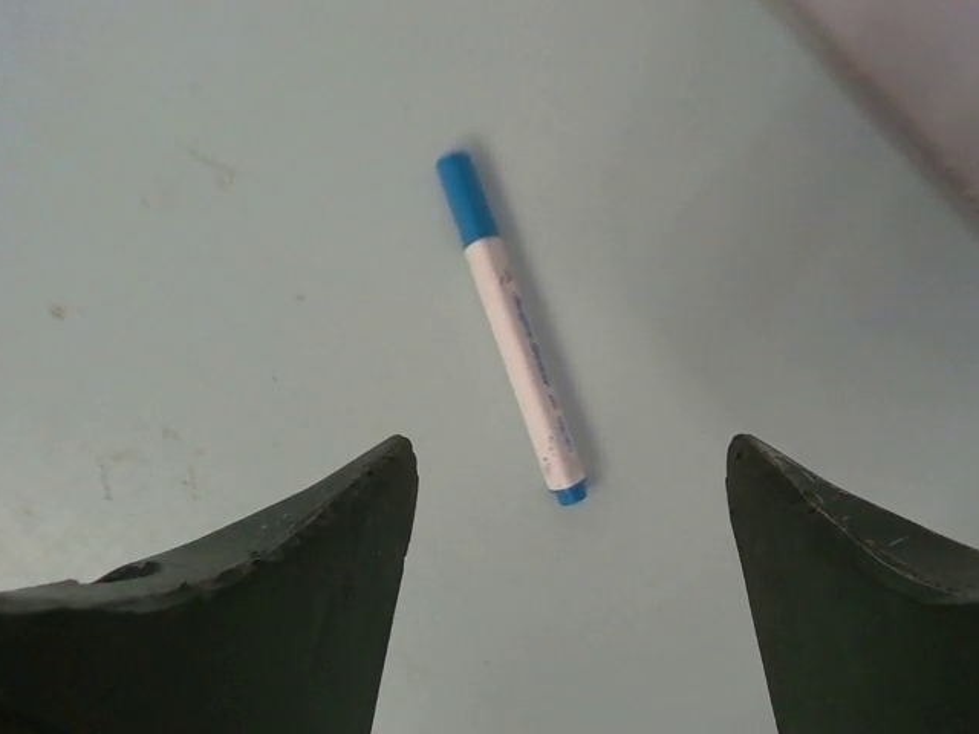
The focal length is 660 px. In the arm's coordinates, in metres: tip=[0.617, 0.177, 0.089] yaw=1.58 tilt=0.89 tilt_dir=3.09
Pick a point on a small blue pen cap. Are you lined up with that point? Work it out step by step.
Small blue pen cap: pixel (459, 179)
Where the gripper would land if lowered straight down: (557, 423)
Offset right in the picture ≈ -0.030 m
Offset up in the picture ≈ 0.079 m
Picture right, in the arm's axes = (cos(yaw), sin(yaw)) = (cos(1.58), sin(1.58)) = (-0.009, 1.000)
Picture up, in the arm's axes = (-sin(yaw), cos(yaw)) = (-1.000, -0.009)
Move = offset right * picture right + offset up * picture up = -0.030 * (-0.009, 1.000) + 0.079 * (-1.000, -0.009) = (-0.079, -0.031) m
Goal = tip + move = (0.617, 0.177) + (-0.079, -0.031) = (0.538, 0.146) m
Distance to move = sqrt((-0.079)^2 + (-0.031)^2) = 0.085 m
Lined up (within 0.02 m)? 0.085 >= 0.02, so no
